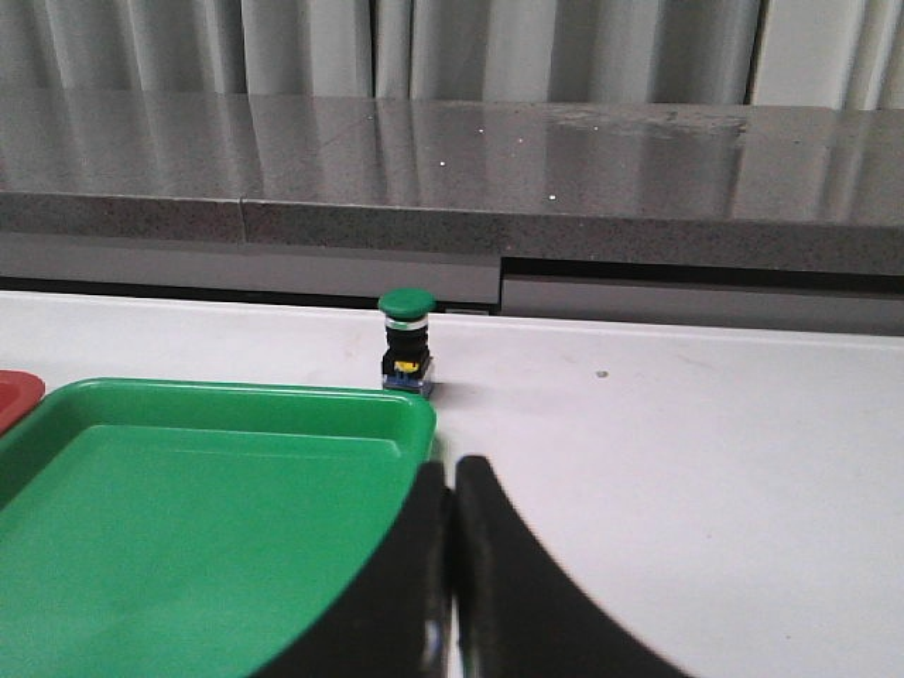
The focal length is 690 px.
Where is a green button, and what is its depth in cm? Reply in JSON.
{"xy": [410, 302], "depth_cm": 45.5}
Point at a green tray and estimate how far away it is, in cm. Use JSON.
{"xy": [187, 521], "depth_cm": 37.5}
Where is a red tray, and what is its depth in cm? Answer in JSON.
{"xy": [20, 387], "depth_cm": 43.9}
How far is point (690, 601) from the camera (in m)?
0.326
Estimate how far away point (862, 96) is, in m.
1.031
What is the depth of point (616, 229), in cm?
55.6
